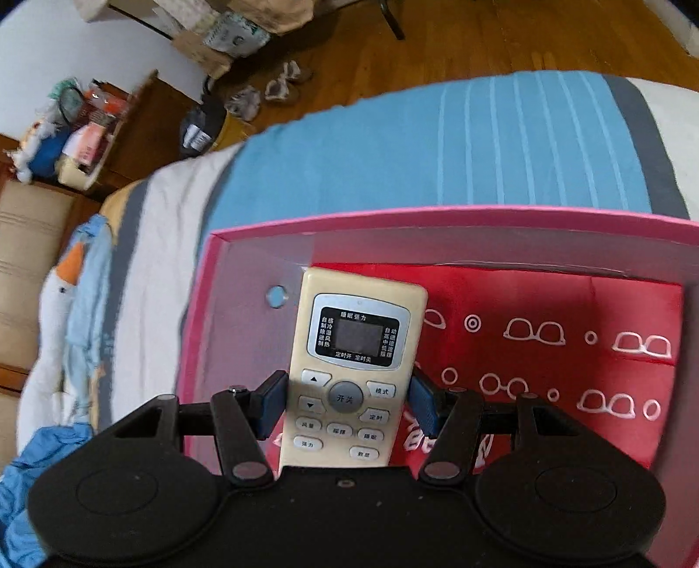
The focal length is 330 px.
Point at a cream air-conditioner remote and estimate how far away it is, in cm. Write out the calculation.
Position in the image: (358, 326)
Opposite edges: (290, 366), (408, 385)
Apparent size = √((408 − 290)² + (385 − 366)²) = 120 px
True size ≈ 4.5 cm
Depth = focal length × true size ÷ apparent size = 330 × 4.5 ÷ 120 = 12.4 cm
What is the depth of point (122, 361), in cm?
50.3
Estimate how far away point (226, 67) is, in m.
1.148
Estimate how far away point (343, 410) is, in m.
0.122
